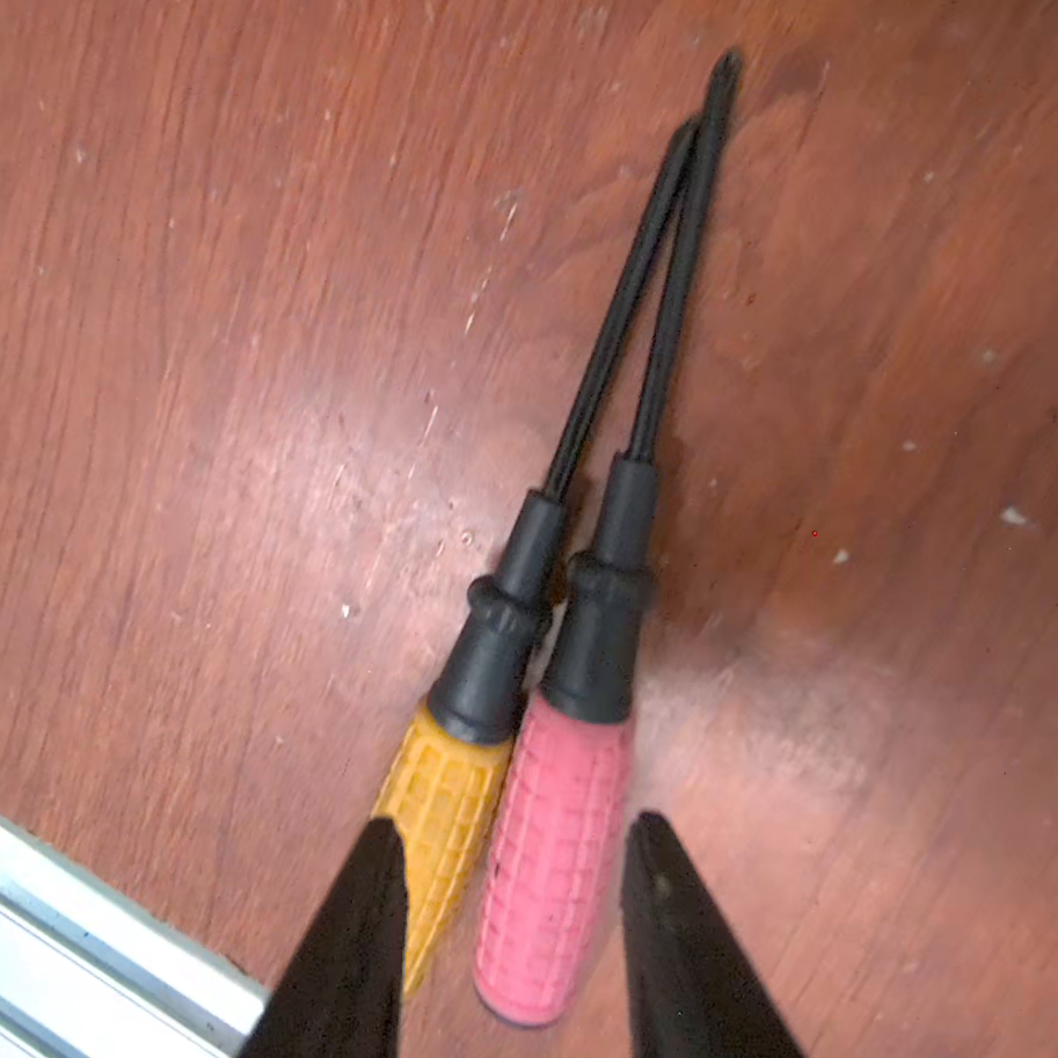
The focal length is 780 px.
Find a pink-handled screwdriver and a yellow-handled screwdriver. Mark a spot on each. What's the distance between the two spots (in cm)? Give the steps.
Pink-handled screwdriver: pixel (554, 845), depth ~ 13.6 cm
Yellow-handled screwdriver: pixel (446, 776), depth ~ 14.1 cm
Offset across the image ~ 2.1 cm
Depth offset = 14.1 - 13.6 = 0.5 cm
Total distance = sqrt(offset across the image**2 + depth offset**2) = sqrt(2.1**2 + 0.5**2) = 2.2 cm
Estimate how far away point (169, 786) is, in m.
0.17
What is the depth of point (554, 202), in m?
0.14
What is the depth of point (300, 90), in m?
0.15
